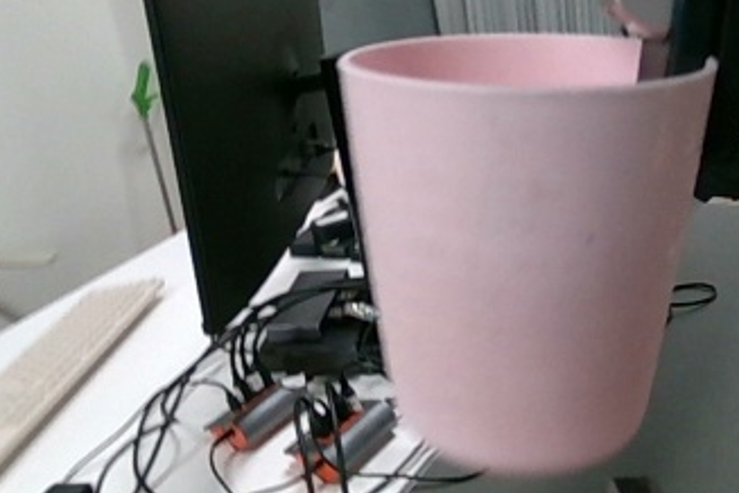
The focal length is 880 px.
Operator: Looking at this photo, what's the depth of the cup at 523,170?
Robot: 18.3 cm
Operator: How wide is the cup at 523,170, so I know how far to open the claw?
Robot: 7.4 cm
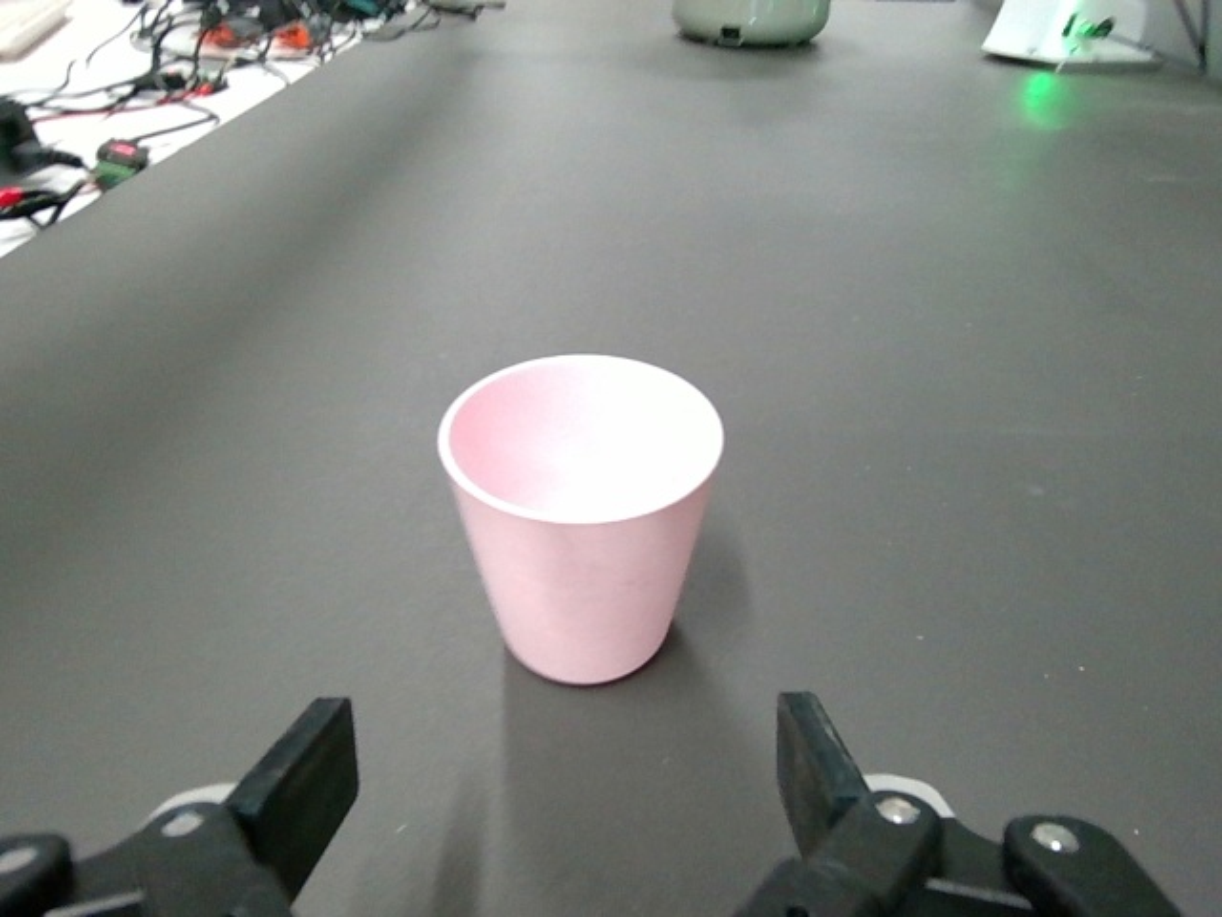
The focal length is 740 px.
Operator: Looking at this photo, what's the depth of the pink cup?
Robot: 24.0 cm
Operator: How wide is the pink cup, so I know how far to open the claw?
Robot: 6.9 cm
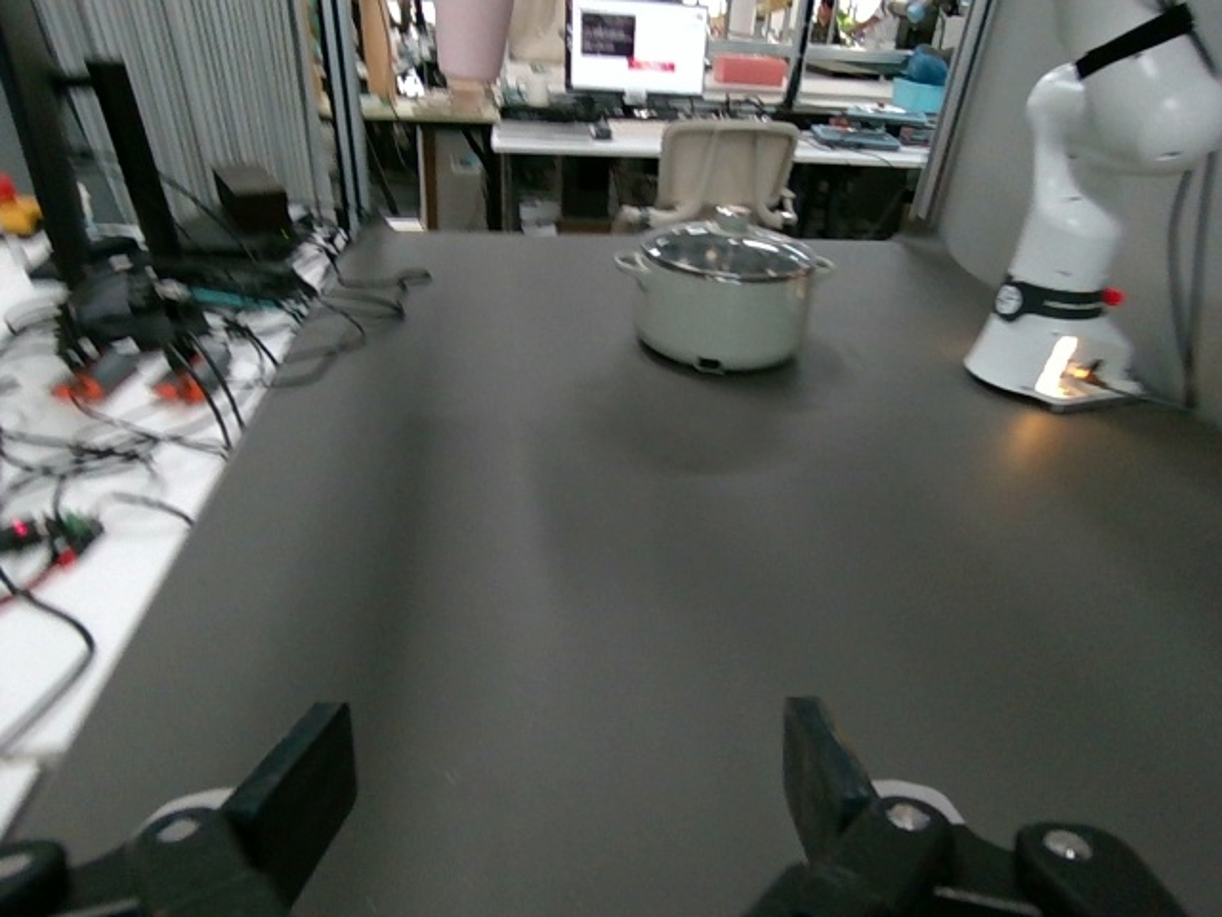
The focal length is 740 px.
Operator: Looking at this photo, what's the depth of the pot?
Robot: 91.3 cm
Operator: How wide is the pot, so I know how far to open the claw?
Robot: 25.6 cm
